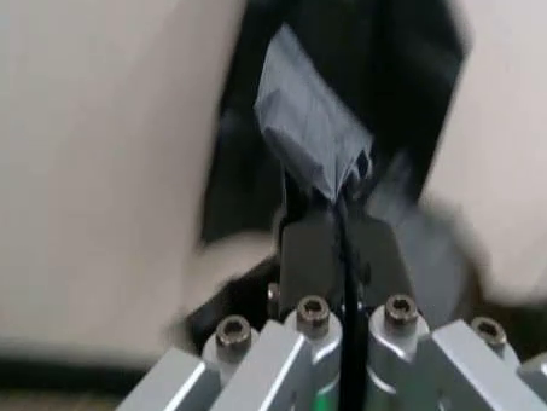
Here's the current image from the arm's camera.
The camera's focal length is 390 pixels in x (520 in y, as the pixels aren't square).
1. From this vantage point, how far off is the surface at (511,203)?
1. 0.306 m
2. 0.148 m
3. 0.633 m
3
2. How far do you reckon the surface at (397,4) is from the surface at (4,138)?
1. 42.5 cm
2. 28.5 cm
1
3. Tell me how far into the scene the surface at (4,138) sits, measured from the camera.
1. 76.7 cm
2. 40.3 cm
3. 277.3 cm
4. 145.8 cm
2
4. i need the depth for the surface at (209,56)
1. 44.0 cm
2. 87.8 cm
1
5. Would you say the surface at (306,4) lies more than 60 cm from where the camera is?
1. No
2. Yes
1
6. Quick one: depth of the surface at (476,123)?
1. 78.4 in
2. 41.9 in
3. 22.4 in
3
